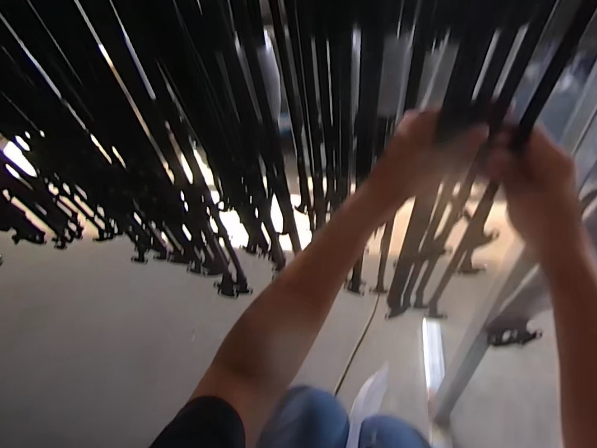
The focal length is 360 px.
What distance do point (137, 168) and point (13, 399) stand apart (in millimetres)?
1084

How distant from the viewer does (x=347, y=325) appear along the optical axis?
3.609ft

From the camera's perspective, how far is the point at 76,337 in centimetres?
118.0

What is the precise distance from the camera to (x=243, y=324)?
1.034ft

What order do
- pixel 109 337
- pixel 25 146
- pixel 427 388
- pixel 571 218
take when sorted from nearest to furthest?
1. pixel 571 218
2. pixel 25 146
3. pixel 427 388
4. pixel 109 337

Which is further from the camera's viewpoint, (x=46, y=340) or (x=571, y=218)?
(x=46, y=340)

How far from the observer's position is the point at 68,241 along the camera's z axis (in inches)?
27.19

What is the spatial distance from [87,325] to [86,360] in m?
0.12

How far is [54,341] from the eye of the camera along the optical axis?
112.7 cm

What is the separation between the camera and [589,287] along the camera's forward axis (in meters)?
0.28

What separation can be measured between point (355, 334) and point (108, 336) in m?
0.89

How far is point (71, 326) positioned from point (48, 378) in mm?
176

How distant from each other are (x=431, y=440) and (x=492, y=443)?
15.0cm

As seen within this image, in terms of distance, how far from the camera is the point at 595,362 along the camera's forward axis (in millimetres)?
280

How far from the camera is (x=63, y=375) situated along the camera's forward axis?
45.16 inches

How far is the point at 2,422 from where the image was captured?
982 millimetres

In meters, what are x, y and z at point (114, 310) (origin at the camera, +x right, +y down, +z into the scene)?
(-0.681, 0.319, 1.270)

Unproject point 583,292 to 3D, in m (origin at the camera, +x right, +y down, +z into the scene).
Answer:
(0.213, 0.052, 0.284)

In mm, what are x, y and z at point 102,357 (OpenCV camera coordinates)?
(-719, 485, 1255)

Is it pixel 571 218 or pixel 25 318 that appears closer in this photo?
pixel 571 218

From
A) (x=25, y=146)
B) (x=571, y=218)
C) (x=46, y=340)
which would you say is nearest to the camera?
(x=571, y=218)

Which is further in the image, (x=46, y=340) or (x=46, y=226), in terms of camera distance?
(x=46, y=340)

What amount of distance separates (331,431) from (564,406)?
12.07 inches
